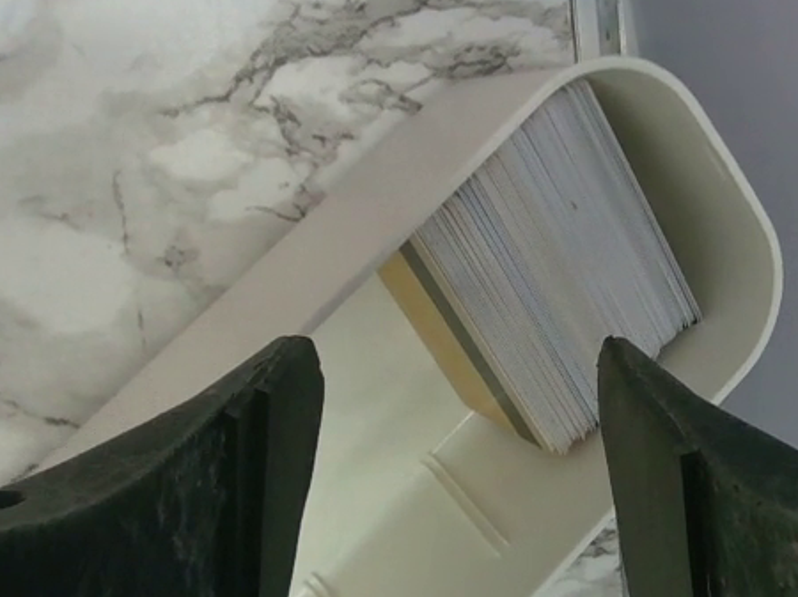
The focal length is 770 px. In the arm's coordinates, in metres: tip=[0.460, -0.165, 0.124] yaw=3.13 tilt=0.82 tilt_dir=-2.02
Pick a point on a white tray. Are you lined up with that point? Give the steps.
White tray: at (738, 206)
Where the gripper would land if lowered vertically: (329, 270)
Offset right in the picture ~ 0.092 m
Offset up in the picture ~ 0.022 m
Picture right, in the arm's axes = (cos(yaw), sin(yaw)) = (cos(3.13), sin(3.13)) = (-1.000, 0.012)
Picture up, in the arm's axes = (-sin(yaw), cos(yaw)) = (-0.012, -1.000)
Move = offset right * picture right + offset up * picture up = 0.092 * (-1.000, 0.012) + 0.022 * (-0.012, -1.000) = (-0.092, -0.021) m
New position = tip + move = (0.460, -0.165) + (-0.092, -0.021) = (0.368, -0.186) m
Distance to move = sqrt((-0.092)**2 + (-0.021)**2) = 0.094 m
Lined up (within 0.02 m)? 0.094 >= 0.02, so no
